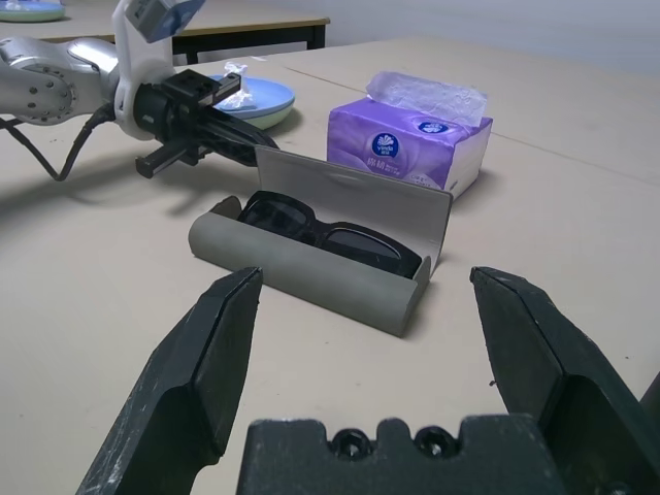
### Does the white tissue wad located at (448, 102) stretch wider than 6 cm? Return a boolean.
false

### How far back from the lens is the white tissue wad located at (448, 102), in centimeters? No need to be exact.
Roughly 35 cm from the viewpoint.

